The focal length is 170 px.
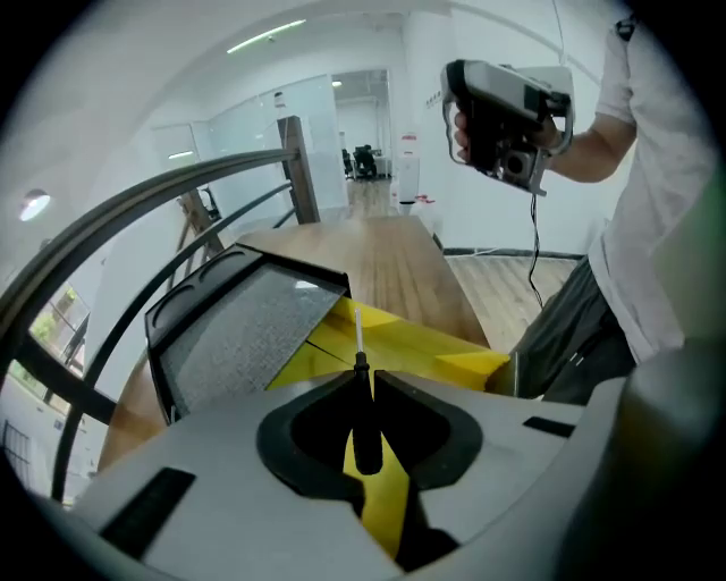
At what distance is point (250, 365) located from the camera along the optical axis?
0.12 meters

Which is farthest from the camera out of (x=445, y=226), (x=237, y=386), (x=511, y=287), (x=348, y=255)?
(x=445, y=226)

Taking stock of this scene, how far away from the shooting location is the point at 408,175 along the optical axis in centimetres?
212.1

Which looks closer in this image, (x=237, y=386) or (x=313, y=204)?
(x=237, y=386)

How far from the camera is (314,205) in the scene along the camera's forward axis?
4.607ft

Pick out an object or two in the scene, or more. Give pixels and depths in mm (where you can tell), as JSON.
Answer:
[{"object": "yellow box", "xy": [422, 346], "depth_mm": 167}, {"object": "screwdriver", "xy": [361, 423]}, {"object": "dark curved railing", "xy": [171, 199]}]

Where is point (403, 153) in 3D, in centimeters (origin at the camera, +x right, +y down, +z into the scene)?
(57.8, -198.6, 207.1)

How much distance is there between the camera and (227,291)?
18.6cm

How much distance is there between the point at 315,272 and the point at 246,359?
0.11 meters

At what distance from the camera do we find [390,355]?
6.90 inches

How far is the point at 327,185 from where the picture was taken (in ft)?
10.87

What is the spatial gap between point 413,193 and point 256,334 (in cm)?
261.9

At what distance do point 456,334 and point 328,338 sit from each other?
153mm

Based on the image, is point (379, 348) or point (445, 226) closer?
point (379, 348)

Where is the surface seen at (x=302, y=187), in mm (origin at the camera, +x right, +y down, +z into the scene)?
(-490, -825, 1217)

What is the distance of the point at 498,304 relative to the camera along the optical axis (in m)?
1.01

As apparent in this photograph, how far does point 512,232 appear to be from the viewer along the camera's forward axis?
50.45 inches

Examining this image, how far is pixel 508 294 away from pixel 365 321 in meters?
1.39
